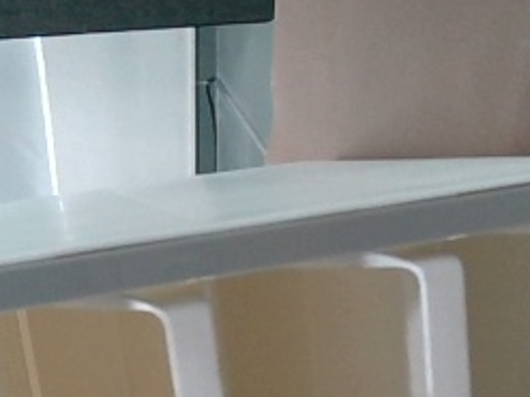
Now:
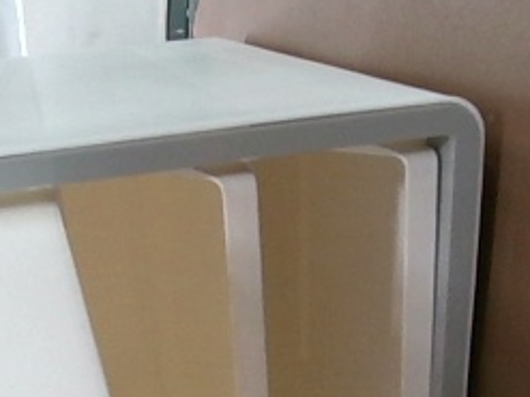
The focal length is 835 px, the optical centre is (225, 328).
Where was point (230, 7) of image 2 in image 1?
[313, 131]
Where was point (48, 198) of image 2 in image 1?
[196, 296]
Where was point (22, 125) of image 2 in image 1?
[153, 220]
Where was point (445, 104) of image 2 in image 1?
out of view
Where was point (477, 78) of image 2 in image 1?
out of view
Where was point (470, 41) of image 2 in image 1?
out of view
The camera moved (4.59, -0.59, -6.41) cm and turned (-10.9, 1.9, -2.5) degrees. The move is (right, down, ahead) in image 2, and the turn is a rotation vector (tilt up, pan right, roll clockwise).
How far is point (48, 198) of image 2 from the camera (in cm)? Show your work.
Match in image 1: (196, 296)
Lens distortion: small
Corrected for the turn = (196, 296) rotated by (10.9, -1.9, 2.5) degrees = (172, 132)
Disparity in x = 172 - 48 = 124 px
Pixels from centre = 172 - 225 = -53 px
Depth = (focal length * move right - pixels from centre * move ahead) / disparity = (835 * 4.59 - (-53) * (-6.41)) / 124 = (3832.65 - 339.73) / 124 = 3492.92 / 124 = 28.2 cm
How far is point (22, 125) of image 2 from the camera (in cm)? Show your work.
Match in image 1: (153, 220)
Lens distortion: small
Corrected for the turn = (153, 220) rotated by (10.9, -1.9, 2.5) degrees = (130, 48)
Disparity in x = 130 - 22 = 108 px
Pixels from centre = 130 - 225 = -95 px
Depth = (focal length * move right - pixels from centre * move ahead) / disparity = (835 * 4.59 - (-95) * (-6.41)) / 108 = (3832.65 - 608.95) / 108 = 3223.7 / 108 = 29.8 cm
